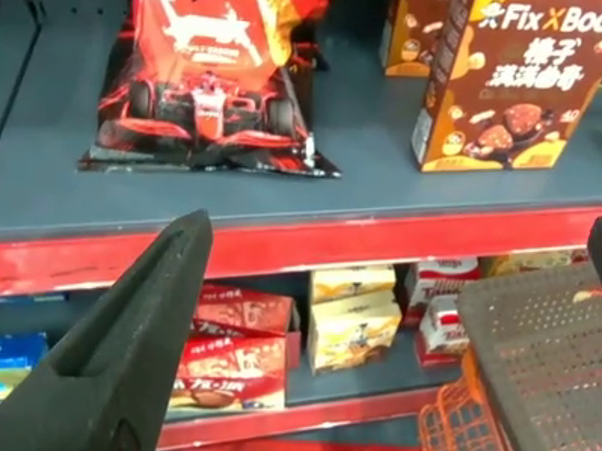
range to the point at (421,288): 714 millimetres
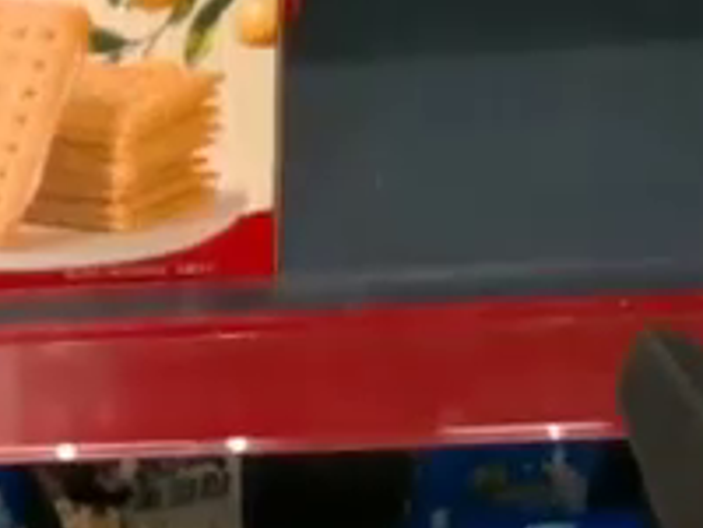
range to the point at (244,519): 705 millimetres
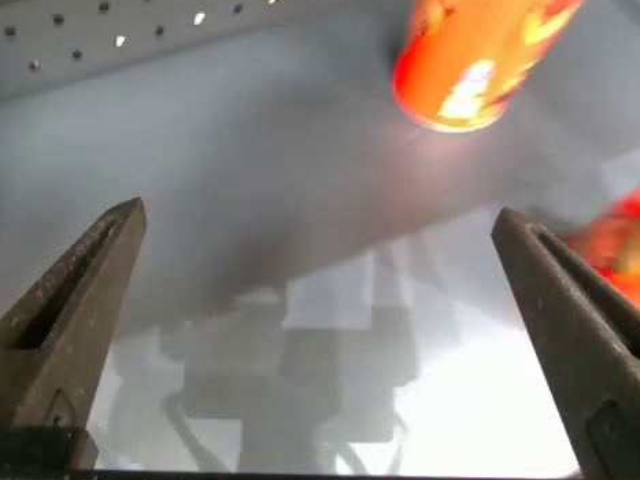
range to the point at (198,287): 215 millimetres
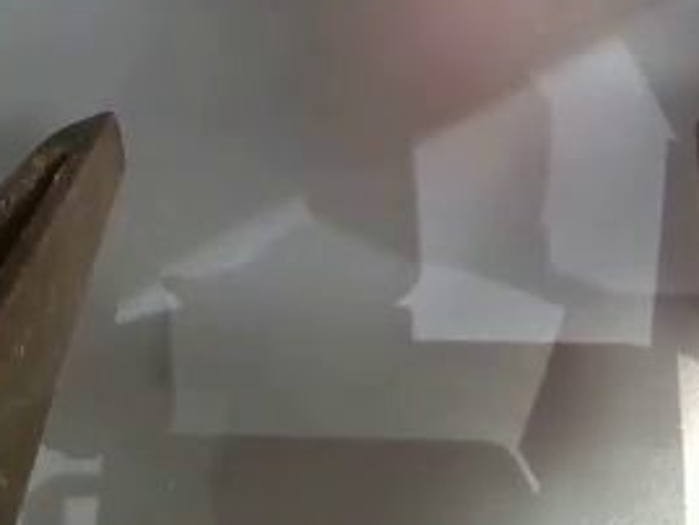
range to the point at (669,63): 165 millimetres
